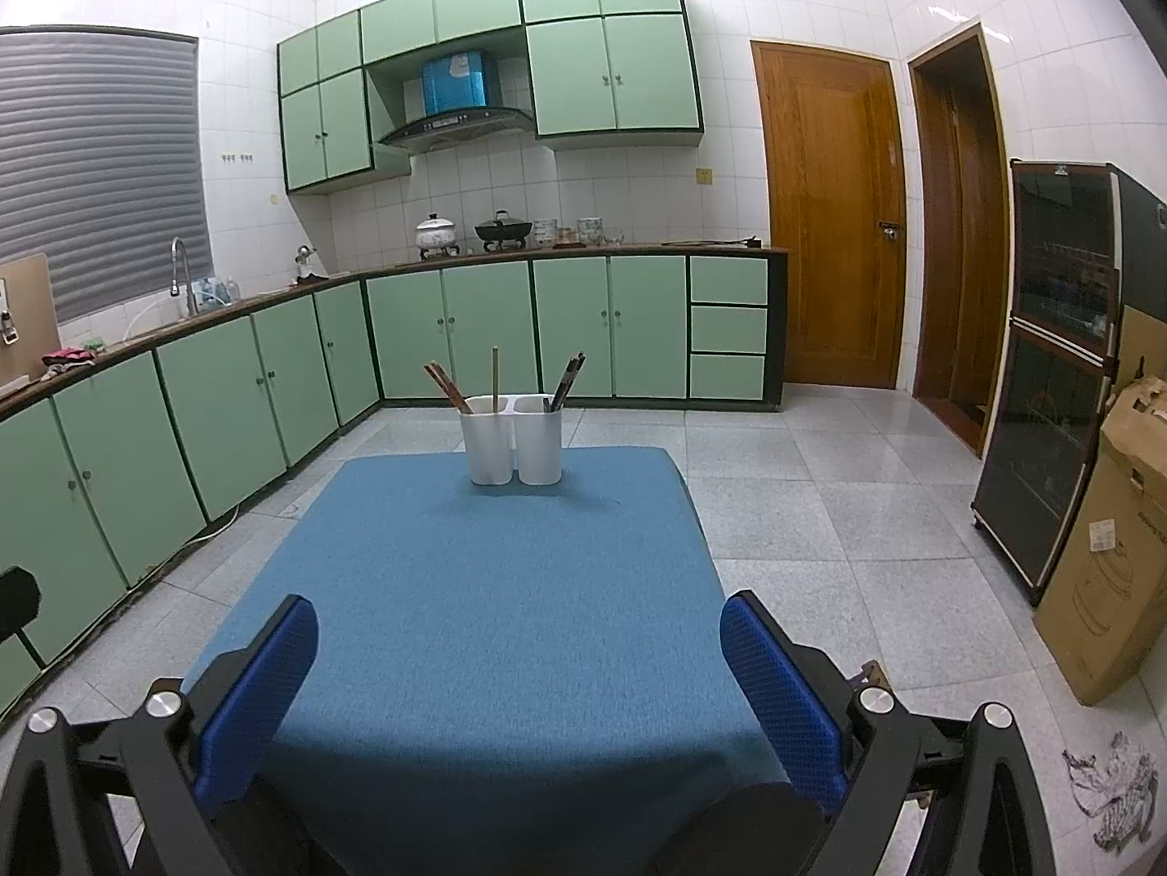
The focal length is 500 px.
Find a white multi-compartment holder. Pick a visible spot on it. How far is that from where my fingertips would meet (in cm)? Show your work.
Where the fingertips would meet: pixel (523, 591), depth ≈ 12.9 cm
White multi-compartment holder: pixel (520, 436), depth ≈ 74.4 cm
Ahead = object depth − fingertip depth = 74.4 − 12.9 = 61.5 cm
Right of the fingertips ≈ 0.1 cm
Down from the fingertips ≈ -6.1 cm
Distance = √(ahead² + right² + down²) = √(61.5² + 0.1² + (-6.1)²) = 61.8 cm
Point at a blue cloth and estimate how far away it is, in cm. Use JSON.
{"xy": [520, 698], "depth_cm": 41.4}
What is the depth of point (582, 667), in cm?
44.0
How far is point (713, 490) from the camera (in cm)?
168.0
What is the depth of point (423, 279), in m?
2.460
